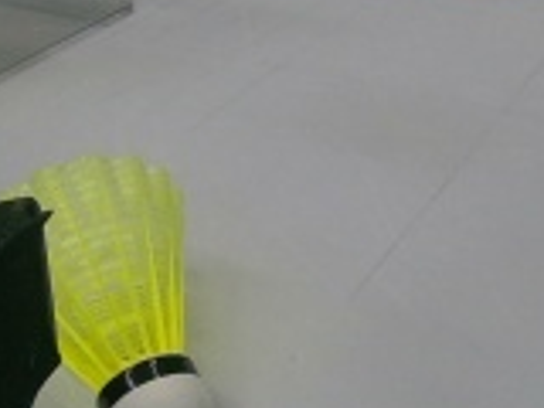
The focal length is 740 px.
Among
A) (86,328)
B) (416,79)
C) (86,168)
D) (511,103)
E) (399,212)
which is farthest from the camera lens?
(416,79)

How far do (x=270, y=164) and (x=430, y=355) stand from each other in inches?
4.71

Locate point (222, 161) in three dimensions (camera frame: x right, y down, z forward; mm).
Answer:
(-20, -18, 309)

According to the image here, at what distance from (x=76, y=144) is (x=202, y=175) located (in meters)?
0.07

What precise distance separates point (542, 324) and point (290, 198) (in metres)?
0.11

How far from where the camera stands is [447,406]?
19.6 centimetres

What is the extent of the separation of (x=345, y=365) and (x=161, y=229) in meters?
0.07

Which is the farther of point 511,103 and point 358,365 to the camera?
point 511,103

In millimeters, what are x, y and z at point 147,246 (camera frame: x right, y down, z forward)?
(-34, 12, 206)

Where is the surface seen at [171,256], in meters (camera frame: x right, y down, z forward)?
(-0.028, 0.015, 0.211)

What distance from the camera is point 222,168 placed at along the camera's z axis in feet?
1.00

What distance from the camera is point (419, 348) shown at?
0.21 m

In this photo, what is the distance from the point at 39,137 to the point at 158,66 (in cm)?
8.0

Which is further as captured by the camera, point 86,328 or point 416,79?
point 416,79

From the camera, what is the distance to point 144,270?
0.662 feet

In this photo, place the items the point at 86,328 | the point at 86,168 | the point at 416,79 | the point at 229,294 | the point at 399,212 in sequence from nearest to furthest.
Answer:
the point at 86,328 → the point at 86,168 → the point at 229,294 → the point at 399,212 → the point at 416,79

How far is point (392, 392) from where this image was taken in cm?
20.2

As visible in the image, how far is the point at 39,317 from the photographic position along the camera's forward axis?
90 millimetres

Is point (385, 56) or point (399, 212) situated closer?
point (399, 212)

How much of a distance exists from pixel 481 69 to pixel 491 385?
19.6 cm

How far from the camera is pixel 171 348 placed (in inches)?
7.57

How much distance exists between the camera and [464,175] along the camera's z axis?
282 mm

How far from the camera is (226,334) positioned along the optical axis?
8.94 inches
